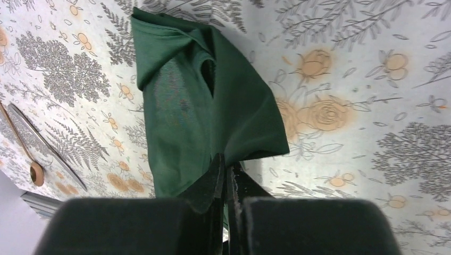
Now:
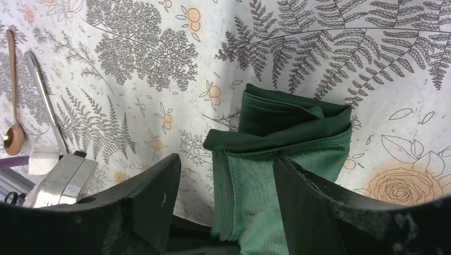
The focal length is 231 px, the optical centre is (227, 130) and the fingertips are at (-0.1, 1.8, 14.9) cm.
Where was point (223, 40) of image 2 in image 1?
[108, 50]
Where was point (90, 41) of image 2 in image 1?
[38, 81]
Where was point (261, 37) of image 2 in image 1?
[127, 38]
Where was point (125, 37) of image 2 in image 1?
[55, 71]
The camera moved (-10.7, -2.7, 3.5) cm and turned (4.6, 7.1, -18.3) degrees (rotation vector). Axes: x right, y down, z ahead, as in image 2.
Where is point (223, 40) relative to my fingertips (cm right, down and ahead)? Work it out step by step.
Match in image 1: (108, 50)
Lens distortion: small
Corrected for the turn = (108, 50) rotated by (-4.6, -7.1, 18.3) degrees = (105, 27)
Shift in x = 105 - 223 = -118 px
Pixels from centre = 105 - 227 = -122 px
Depth = (focal length * move right - pixels from centre * move ahead) / shift = (231 * (-10.7) - (-122) * 3.5) / (-118) = (-2471.7 - (-427)) / (-118) = -2044.7 / (-118) = 17.3 cm
Right of the camera = (x - centre x) * depth / focal length = (223 - 227) * 17.3 / 231 = -0.3 cm
Down from the camera = (y - centre y) * depth / focal length = (40 - 130) * 17.3 / 231 = -6.7 cm
Offset = (right, down, depth) - fingertips = (-0.3, -6.7, 17.3) - (-0.1, 1.8, 14.9) = (-0.2, -8.5, 2.4) cm
Would closing now pinch that exact spot? no
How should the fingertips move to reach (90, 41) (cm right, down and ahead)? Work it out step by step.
Match in image 1: (38, 81)
Lens distortion: small
Corrected for the turn = (38, 81) rotated by (-4.6, -7.1, 18.3) degrees = (16, 29)
Shift in x = 16 - 90 = -74 px
Pixels from centre = 16 - 227 = -211 px
Depth = (focal length * move right - pixels from centre * move ahead) / shift = (231 * (-10.7) - (-211) * 3.5) / (-74) = (-2471.7 - (-738.5)) / (-74) = -1733.2 / (-74) = 23.4 cm
Right of the camera: about -14.1 cm
Down from the camera: about -9.2 cm
Offset = (right, down, depth) - fingertips = (-14.1, -9.2, 23.4) - (-0.1, 1.8, 14.9) = (-14.0, -11.0, 8.5) cm
Would closing now pinch that exact spot? no
